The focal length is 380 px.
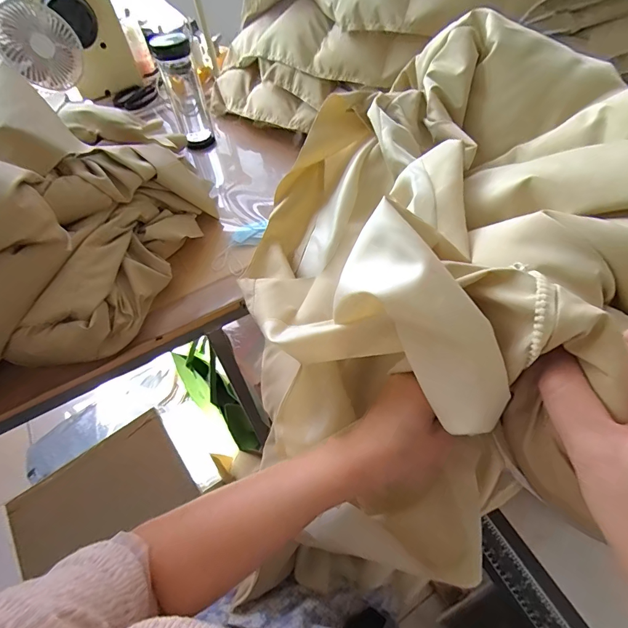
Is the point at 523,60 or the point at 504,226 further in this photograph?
the point at 523,60

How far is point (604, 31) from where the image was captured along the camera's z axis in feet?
2.141

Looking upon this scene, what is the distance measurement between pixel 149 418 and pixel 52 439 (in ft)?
2.452

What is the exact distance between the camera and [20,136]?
427 mm

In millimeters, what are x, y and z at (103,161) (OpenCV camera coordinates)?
(-284, -207, 513)

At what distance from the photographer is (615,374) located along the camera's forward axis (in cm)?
16.3

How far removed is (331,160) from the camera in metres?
0.461

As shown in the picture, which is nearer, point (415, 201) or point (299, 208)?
point (415, 201)

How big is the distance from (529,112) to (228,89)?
62.1 cm

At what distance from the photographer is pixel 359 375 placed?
1.225 feet

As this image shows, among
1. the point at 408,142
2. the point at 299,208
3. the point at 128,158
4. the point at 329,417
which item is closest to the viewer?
the point at 329,417

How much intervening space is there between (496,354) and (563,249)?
0.349 feet

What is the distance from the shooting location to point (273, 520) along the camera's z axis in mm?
282

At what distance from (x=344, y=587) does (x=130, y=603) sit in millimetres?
274

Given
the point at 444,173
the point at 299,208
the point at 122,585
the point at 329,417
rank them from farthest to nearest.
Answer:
the point at 299,208
the point at 329,417
the point at 444,173
the point at 122,585

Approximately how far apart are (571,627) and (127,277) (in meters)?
0.571

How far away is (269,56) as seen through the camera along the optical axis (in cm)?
71.1

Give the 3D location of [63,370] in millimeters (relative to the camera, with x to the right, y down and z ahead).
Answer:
(-307, 69, 466)

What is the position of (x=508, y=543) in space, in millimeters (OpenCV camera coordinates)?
(174, 206, 340)

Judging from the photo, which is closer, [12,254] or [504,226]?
[504,226]

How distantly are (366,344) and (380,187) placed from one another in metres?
0.206

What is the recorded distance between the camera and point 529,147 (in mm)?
376

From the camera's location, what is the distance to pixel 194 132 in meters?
0.746
